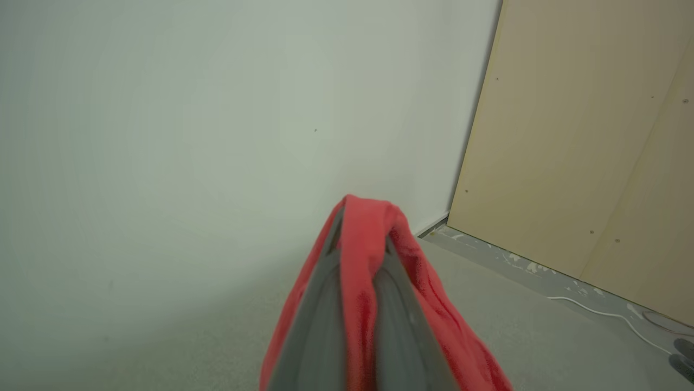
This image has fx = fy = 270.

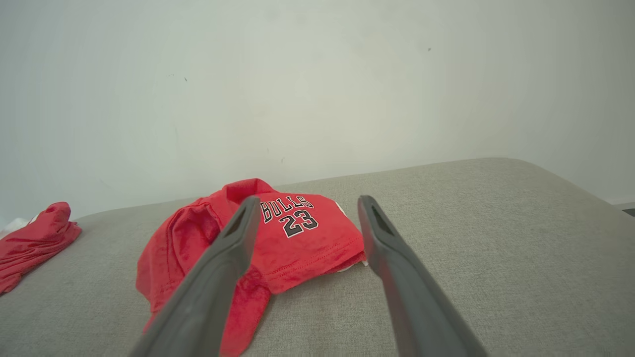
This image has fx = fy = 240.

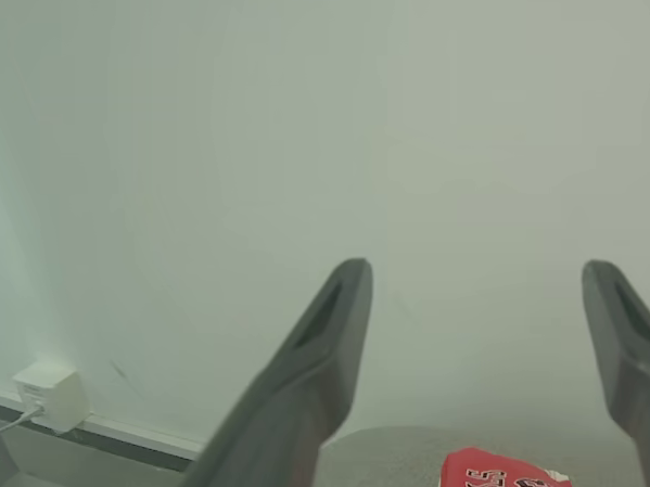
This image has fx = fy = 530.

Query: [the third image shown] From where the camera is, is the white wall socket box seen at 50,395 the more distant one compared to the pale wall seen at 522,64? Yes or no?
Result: yes
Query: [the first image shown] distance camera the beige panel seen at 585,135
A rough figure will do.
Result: 837 millimeters
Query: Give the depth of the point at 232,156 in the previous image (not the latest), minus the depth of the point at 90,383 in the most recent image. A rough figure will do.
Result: -240 millimeters
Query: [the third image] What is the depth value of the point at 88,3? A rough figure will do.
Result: 652 millimeters
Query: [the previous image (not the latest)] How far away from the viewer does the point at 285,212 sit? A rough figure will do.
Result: 262 millimeters
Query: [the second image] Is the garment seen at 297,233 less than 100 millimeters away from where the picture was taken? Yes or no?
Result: no
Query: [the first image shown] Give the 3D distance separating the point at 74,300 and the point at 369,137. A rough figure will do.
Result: 662 millimeters
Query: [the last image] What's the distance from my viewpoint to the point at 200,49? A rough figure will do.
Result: 596 millimeters
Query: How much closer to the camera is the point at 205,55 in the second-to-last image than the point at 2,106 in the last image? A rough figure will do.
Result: 217 millimeters
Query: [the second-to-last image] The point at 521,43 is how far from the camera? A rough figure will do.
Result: 495 millimeters
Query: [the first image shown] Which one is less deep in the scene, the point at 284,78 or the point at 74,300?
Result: the point at 74,300
